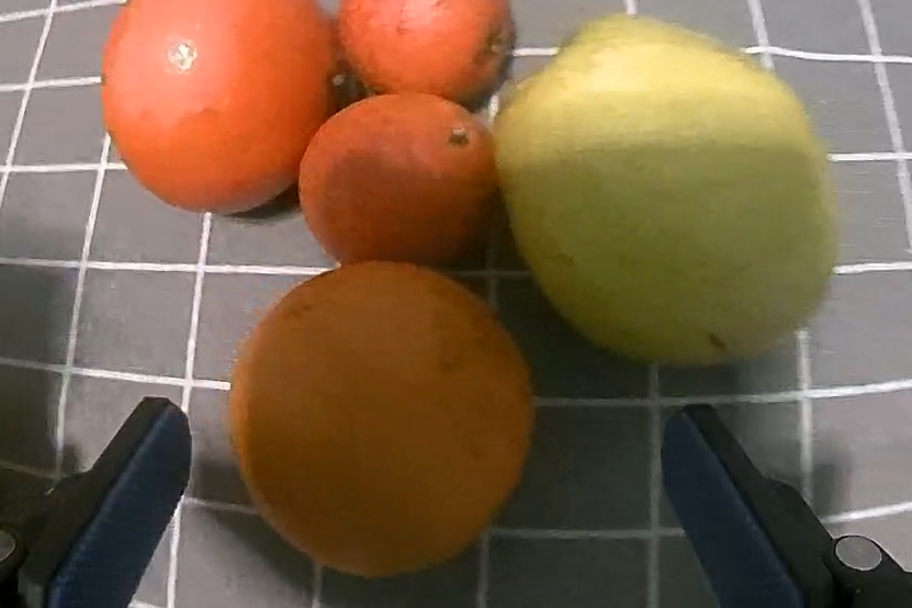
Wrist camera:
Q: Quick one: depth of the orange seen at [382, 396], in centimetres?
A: 11.0
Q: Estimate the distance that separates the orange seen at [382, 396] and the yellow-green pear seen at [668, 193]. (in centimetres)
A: 6.1
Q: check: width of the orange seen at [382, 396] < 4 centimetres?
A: No
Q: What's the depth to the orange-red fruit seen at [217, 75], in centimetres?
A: 13.8
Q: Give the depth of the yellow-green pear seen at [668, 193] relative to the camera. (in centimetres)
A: 11.4
